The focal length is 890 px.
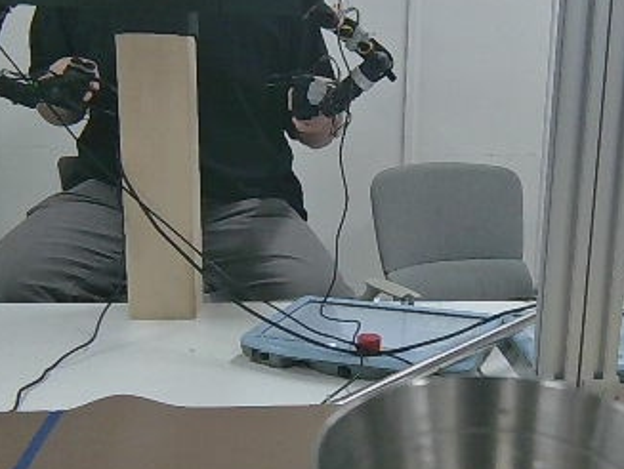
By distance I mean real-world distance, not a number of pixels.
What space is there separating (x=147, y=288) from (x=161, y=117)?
24.2 cm

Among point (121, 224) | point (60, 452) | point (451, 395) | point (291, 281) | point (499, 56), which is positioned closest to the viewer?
point (451, 395)

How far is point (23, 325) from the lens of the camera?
1274 millimetres

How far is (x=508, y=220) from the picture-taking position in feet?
7.435

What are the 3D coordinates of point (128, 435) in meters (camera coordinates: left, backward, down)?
(0.130, -0.645, 0.144)

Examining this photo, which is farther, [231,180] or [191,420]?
[231,180]

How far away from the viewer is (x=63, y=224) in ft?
5.070

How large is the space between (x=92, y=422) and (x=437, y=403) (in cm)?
50.3

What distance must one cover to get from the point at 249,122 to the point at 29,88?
1.223ft

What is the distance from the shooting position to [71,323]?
4.215 feet

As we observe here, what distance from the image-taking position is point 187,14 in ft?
4.083

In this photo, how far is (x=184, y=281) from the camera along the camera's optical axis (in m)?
1.295

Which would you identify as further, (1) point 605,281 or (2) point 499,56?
(2) point 499,56

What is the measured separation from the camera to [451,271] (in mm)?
2180

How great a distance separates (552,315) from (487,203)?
1.609 metres

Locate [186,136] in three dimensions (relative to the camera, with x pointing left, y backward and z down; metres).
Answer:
(0.172, -1.268, -0.135)

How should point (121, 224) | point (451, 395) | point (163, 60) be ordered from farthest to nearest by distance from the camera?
point (121, 224) > point (163, 60) > point (451, 395)

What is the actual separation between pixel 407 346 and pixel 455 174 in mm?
1186

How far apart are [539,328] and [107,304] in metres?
0.862

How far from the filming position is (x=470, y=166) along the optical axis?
7.316ft

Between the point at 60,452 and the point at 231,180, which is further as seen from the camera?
the point at 231,180

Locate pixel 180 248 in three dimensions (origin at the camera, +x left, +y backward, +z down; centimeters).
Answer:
(18.2, -127.3, 2.1)

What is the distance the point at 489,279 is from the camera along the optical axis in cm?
218.9
